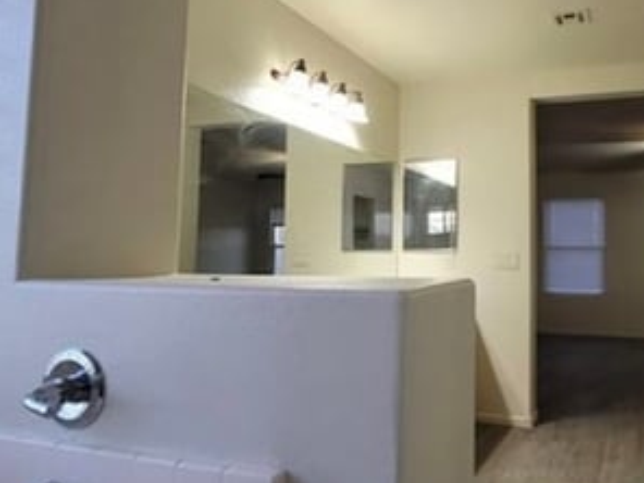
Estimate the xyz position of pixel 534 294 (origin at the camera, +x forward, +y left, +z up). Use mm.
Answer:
(4191, -1442, -358)

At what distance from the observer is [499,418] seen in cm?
427

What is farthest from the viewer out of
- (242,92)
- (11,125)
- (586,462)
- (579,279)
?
(579,279)

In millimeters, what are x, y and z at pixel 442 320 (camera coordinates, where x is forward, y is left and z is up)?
(1381, -267, -168)

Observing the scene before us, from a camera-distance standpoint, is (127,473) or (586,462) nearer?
(127,473)

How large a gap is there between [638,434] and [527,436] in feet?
2.37

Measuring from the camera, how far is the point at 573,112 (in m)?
4.99

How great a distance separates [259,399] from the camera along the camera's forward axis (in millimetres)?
1272

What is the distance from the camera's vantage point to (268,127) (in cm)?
302

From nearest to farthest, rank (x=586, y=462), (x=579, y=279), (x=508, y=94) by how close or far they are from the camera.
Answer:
(x=586, y=462)
(x=508, y=94)
(x=579, y=279)

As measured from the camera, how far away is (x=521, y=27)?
3222mm

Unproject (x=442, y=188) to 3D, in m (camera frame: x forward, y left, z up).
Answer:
(4.38, -0.86, 0.38)

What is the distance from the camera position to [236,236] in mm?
2817

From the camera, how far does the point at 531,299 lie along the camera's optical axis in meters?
4.12

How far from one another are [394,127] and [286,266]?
1.73 m

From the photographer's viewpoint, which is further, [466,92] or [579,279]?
[579,279]

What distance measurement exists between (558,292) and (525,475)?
592 cm

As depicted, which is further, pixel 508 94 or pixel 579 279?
pixel 579 279

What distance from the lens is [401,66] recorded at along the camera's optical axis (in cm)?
408

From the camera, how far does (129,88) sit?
189cm

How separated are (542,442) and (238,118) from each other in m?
2.63

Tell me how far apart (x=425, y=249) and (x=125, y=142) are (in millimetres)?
2835

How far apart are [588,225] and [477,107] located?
5.08 m
